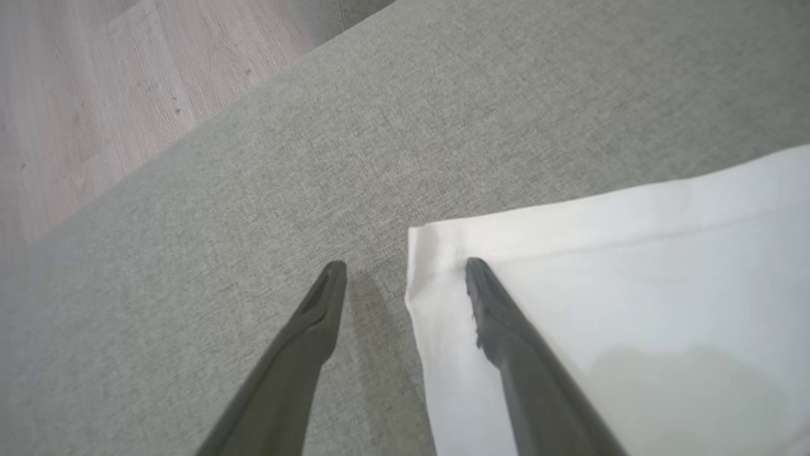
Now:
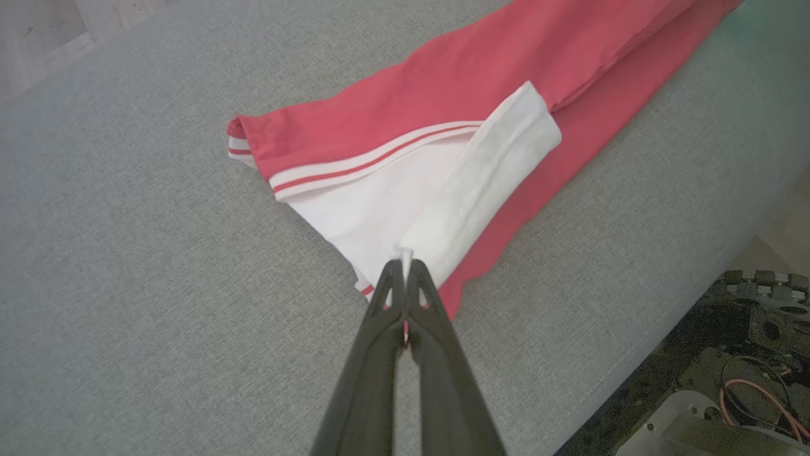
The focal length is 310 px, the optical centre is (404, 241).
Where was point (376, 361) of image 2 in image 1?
on the gripper
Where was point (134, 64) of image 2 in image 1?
[209, 321]
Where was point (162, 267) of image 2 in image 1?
out of view
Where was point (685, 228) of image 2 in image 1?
out of view
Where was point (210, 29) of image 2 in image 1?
[377, 260]
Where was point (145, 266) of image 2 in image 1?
out of view
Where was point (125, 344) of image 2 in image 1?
out of view
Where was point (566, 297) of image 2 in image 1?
out of view
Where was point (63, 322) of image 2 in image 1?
out of view
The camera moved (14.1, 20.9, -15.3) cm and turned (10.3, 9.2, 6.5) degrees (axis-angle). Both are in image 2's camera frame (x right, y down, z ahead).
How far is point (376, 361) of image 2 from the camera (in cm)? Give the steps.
Match in image 1: it moves with the camera, so can't triangulate
Depth by eye ≈ 6.7 cm
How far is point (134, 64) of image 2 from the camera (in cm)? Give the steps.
Match in image 1: (209, 321)
Lens distortion: too large to triangulate
Depth by eye ≈ 24.9 cm
